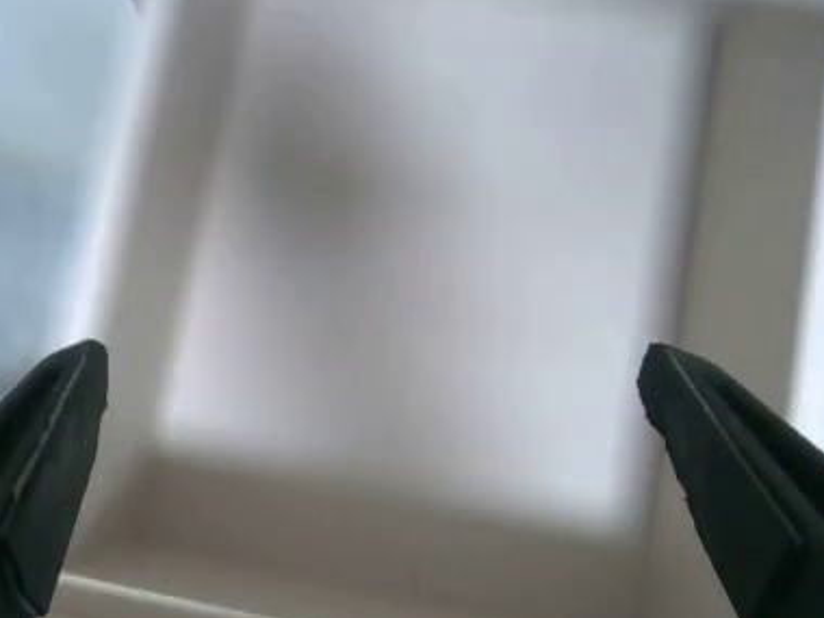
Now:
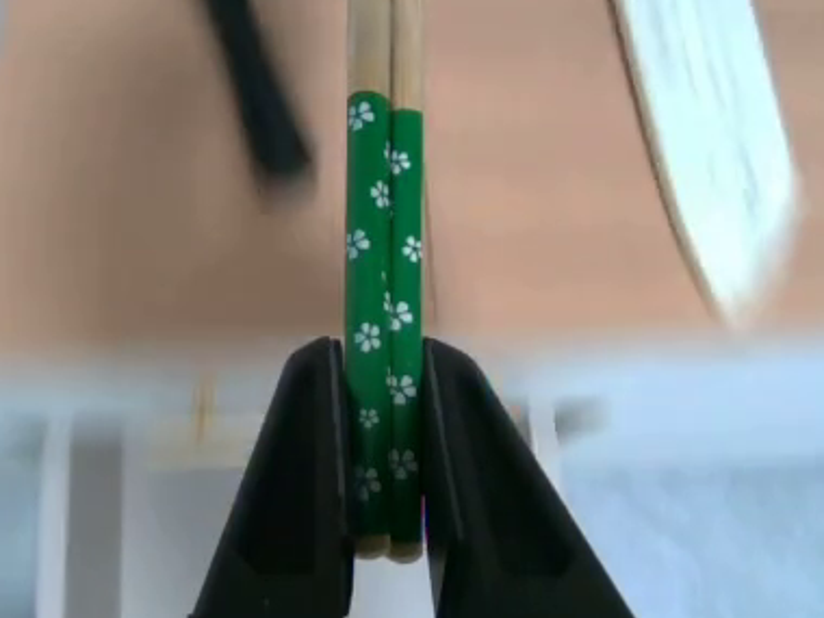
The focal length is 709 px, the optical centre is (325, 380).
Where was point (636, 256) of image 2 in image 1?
out of view
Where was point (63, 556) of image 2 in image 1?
[131, 122]
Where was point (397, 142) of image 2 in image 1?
out of view
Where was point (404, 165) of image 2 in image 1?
out of view
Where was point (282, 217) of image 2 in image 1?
out of view
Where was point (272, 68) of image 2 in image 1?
out of view
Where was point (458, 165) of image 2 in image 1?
out of view
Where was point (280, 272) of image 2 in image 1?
out of view
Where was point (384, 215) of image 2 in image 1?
out of view
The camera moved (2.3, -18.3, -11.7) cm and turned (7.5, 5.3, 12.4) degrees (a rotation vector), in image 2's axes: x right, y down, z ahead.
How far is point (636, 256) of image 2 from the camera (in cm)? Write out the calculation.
Same point in image 1: out of view, so can't triangulate
Depth by eye ≈ 22.7 cm
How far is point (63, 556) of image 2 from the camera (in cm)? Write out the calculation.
Same point in image 1: (131, 122)
Lens distortion: small
Corrected for the turn = (131, 122) rotated by (-7.5, -5.3, -12.4) degrees = (25, 269)
Disparity in y = 269 - 556 = -287 px
Pixels from centre = 269 - 380 = -111 px
Depth = (focal length · move down - pixels from centre · move ahead) / disparity = (709 · (-18.3) - (-111) · (-11.7)) / (-287) = (-12974.7 - 1298.7) / (-287) = -14273.4 / (-287) = 49.7 cm
